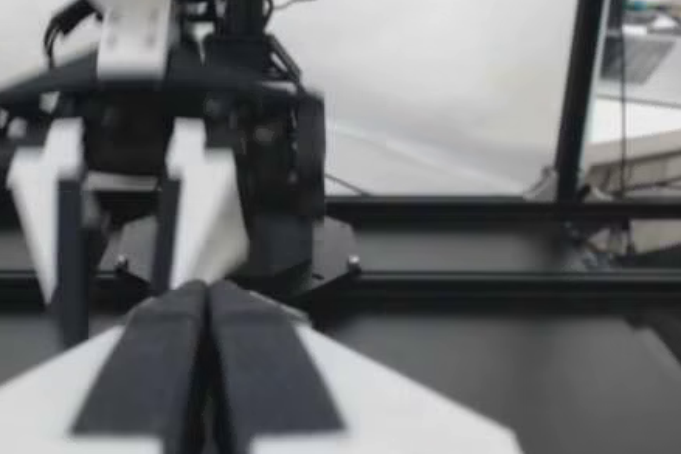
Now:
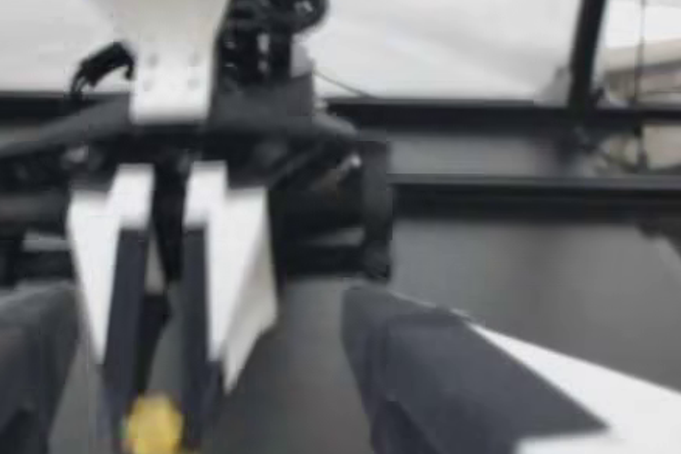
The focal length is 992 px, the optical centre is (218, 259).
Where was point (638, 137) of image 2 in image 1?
[626, 230]
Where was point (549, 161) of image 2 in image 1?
[541, 257]
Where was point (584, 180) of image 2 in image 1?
[573, 274]
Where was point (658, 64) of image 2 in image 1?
[642, 157]
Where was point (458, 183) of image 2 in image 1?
[451, 280]
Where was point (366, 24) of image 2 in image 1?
[362, 126]
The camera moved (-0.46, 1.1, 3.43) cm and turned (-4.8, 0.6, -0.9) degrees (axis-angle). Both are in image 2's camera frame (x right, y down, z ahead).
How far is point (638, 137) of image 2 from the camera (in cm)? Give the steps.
In image 1: (626, 230)
Lens distortion: small
With the camera's turn undone = (626, 230) rotated by (4.8, -0.6, 0.9) degrees = (617, 153)
Disparity in x = 617 - 638 = -21 px
Pixels from centre = 617 - 218 = 399 px
Depth = (focal length * move right - pixels from centre * move ahead) / disparity = (992 * (-0.46) - 399 * 3.43) / (-21) = (-456.32 - 1368.57) / (-21) = -1824.89 / (-21) = 86.9 cm
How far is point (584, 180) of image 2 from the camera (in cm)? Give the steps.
In image 1: (573, 274)
Lens distortion: small
With the camera's turn undone = (573, 274) rotated by (4.8, -0.6, 0.9) degrees = (562, 196)
Disparity in x = 562 - 584 = -22 px
Pixels from centre = 562 - 218 = 344 px
Depth = (focal length * move right - pixels from centre * move ahead) / disparity = (992 * (-0.46) - 344 * 3.43) / (-22) = (-456.32 - 1179.92) / (-22) = -1636.24 / (-22) = 74.4 cm
